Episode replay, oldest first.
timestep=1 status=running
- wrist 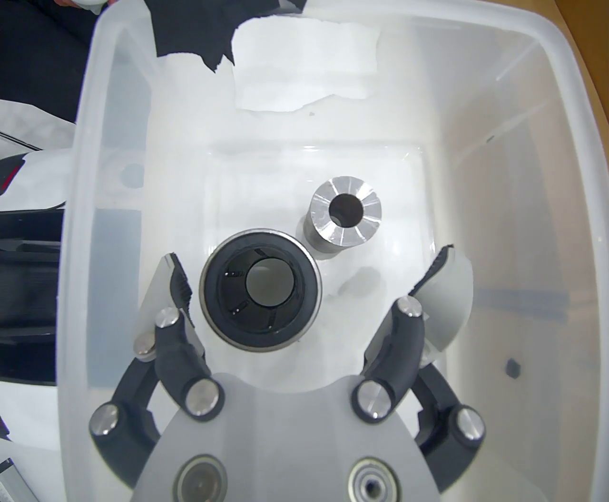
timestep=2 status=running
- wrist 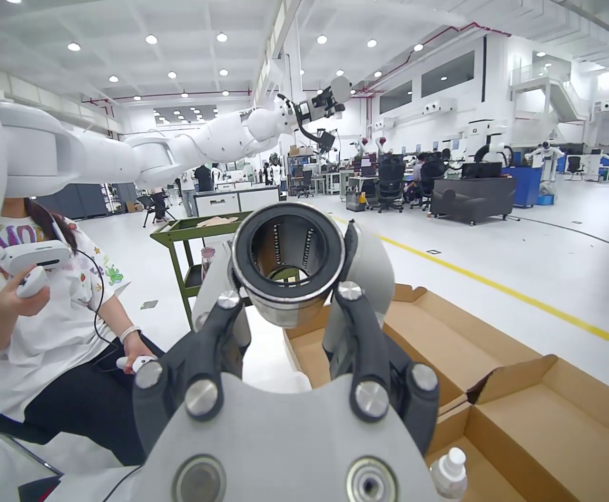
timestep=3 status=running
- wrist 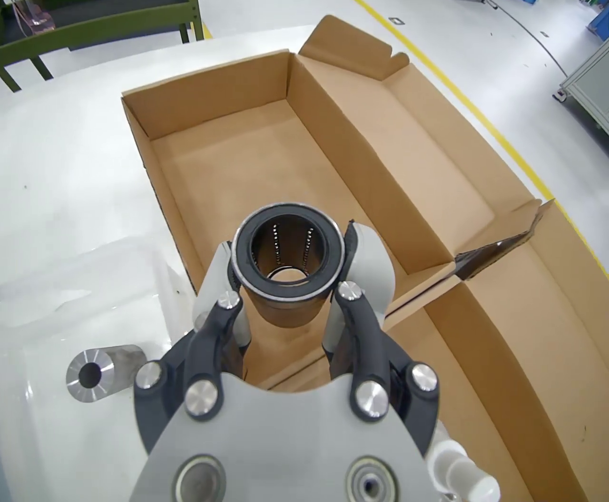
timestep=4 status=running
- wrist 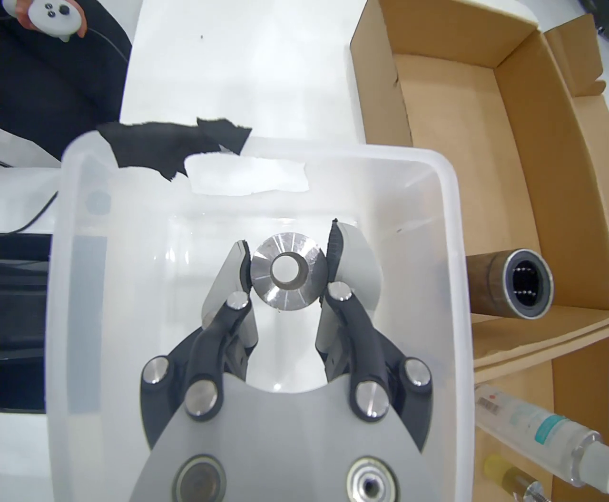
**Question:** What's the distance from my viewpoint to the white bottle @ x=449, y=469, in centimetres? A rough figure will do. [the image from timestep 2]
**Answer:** 20

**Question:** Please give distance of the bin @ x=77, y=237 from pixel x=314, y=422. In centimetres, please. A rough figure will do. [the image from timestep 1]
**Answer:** 9

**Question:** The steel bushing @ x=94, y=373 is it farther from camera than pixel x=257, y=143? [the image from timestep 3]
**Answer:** no

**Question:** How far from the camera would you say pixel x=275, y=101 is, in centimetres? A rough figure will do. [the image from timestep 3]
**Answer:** 33

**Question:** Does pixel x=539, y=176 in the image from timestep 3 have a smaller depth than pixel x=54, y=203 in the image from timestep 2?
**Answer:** yes

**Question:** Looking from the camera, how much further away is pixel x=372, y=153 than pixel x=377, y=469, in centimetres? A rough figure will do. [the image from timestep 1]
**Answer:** 13

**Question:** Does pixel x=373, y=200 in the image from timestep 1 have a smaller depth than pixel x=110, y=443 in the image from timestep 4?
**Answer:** yes

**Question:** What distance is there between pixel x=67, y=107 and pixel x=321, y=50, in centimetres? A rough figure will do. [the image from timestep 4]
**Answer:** 45

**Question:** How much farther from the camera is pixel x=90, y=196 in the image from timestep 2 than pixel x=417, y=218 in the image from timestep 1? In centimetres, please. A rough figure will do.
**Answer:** 511

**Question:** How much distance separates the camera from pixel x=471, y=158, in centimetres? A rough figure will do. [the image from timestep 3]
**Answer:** 33

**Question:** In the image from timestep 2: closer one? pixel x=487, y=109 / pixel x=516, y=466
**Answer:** pixel x=516, y=466

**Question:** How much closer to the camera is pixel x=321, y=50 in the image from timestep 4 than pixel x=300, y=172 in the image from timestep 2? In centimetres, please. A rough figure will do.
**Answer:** 555

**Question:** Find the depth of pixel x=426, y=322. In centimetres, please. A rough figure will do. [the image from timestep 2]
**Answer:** 54

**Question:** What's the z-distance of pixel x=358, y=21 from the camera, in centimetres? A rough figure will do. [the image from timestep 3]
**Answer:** 159

